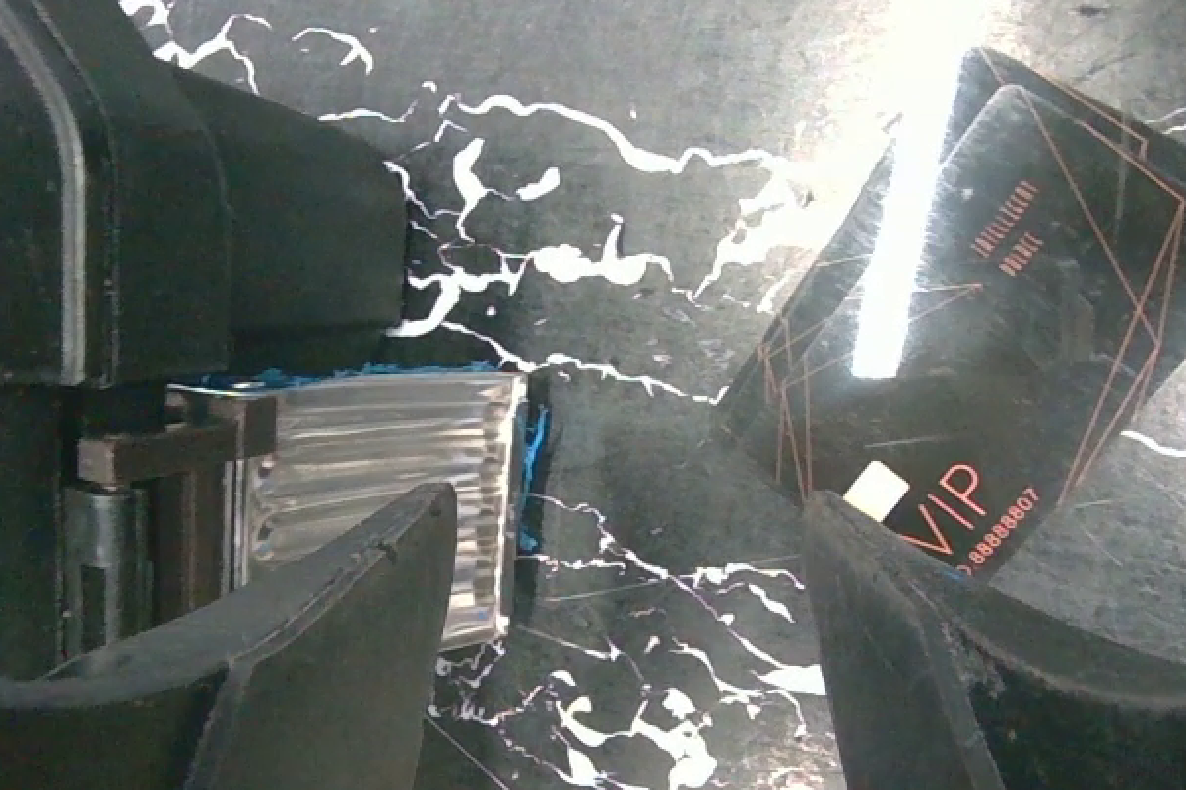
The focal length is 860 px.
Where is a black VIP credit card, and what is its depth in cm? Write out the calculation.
Pixel: (1025, 278)
Edges: (856, 206), (1116, 432)
Size in pixels = sqrt((1116 - 856)**2 + (432 - 206)**2) = 344 px
True size ~ 6.5 cm
Depth = focal length * true size / size in pixels = 860 * 6.5 / 344 = 16.2 cm
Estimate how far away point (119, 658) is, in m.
0.075
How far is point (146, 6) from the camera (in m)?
0.249
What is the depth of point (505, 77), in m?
0.207
